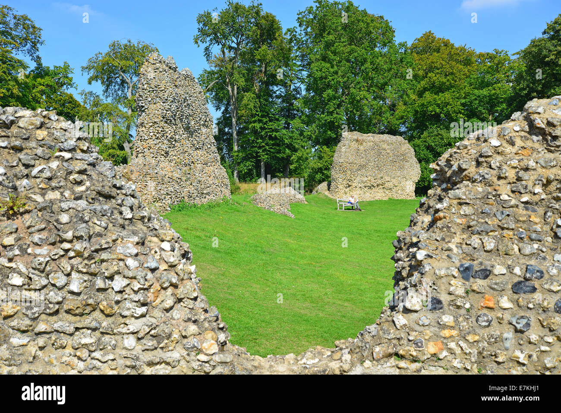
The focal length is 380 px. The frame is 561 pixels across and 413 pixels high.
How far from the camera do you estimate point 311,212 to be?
25.3 m

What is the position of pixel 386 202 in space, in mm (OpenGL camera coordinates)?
(9713, 355, -35062)

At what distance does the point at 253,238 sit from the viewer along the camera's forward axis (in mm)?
16250

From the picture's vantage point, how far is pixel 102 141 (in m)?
34.5

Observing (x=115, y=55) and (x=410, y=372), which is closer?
(x=410, y=372)

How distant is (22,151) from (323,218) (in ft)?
63.5

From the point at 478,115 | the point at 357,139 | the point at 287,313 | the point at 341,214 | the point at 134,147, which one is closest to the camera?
the point at 287,313

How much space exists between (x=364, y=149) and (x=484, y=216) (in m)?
30.8

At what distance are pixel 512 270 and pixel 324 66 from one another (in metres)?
37.6

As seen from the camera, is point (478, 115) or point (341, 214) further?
point (478, 115)

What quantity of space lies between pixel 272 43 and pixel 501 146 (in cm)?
3831

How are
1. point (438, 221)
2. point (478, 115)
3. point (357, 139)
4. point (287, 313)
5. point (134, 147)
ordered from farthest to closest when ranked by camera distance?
1. point (478, 115)
2. point (357, 139)
3. point (134, 147)
4. point (287, 313)
5. point (438, 221)

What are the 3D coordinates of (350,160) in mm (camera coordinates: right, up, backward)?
(6483, 4295, -35719)

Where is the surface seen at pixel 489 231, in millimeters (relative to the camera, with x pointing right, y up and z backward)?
(3182, -388, -5855)

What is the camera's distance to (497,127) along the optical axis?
6.79 m

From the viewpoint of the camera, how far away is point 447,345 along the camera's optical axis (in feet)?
17.2

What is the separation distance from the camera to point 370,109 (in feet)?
141

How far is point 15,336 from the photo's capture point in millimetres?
4840

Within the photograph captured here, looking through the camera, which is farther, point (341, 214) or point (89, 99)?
point (89, 99)

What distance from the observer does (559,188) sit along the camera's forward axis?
5879 millimetres

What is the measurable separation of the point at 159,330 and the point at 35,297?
1.64 m

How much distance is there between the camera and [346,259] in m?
15.1

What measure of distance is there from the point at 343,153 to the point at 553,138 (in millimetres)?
29947
